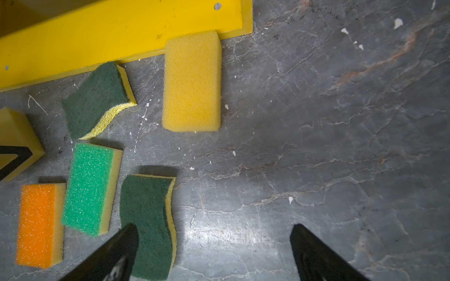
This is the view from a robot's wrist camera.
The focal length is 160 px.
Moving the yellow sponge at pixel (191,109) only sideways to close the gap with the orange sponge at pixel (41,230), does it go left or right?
left
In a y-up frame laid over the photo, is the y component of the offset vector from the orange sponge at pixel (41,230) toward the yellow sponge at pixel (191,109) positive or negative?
positive
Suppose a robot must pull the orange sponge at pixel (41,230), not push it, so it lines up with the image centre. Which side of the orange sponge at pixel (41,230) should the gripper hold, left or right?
right
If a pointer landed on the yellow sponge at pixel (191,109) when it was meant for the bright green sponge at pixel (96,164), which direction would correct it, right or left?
left
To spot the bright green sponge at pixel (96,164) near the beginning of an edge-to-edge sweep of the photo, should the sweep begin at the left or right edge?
left
